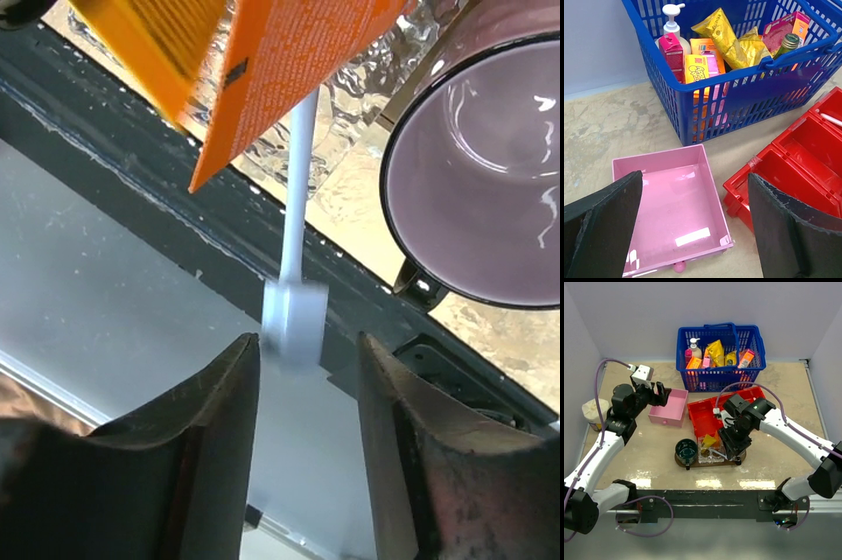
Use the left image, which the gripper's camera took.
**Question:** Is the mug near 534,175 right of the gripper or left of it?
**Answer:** right

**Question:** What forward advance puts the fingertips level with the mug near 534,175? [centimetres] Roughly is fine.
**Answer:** 9

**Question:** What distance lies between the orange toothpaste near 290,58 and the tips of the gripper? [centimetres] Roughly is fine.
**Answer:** 9

